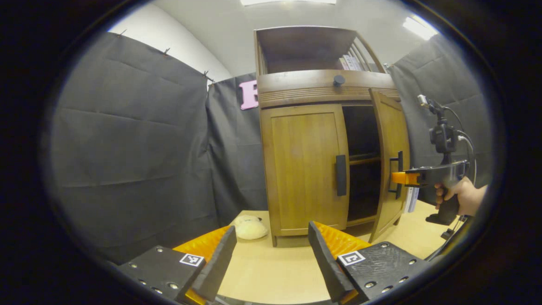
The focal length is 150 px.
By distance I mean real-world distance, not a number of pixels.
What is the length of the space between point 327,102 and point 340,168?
0.877ft

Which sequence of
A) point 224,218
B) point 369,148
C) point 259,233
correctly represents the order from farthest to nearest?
point 224,218 > point 369,148 > point 259,233

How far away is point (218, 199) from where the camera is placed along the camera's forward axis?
1207 millimetres

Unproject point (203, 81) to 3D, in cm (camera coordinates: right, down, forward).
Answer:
(-76.4, -91.3, 138.0)

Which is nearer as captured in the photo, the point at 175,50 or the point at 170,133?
the point at 170,133

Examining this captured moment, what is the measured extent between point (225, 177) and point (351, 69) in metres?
1.326

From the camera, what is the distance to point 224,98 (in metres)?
1.415

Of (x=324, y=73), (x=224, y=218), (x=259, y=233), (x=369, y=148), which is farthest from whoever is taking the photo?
(x=224, y=218)

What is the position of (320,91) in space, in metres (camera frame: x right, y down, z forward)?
(0.183, -0.251, 0.480)

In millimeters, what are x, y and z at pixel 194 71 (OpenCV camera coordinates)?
(-817, -977, 1219)

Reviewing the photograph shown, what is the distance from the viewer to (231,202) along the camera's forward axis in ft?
3.960

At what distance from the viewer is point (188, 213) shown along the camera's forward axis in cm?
88.8

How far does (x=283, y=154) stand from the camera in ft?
1.634

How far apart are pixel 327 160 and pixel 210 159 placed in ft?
3.588

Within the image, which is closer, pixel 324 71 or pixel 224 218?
pixel 324 71

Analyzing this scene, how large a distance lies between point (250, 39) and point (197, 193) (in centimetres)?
284.0

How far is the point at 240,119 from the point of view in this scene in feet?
4.420

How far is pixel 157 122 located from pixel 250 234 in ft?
3.250

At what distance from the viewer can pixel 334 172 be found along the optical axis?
478 millimetres

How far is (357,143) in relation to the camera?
31.57 inches

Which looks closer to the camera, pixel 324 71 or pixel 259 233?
pixel 324 71

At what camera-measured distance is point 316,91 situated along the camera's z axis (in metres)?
0.482

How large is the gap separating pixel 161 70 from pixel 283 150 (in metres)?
1.234
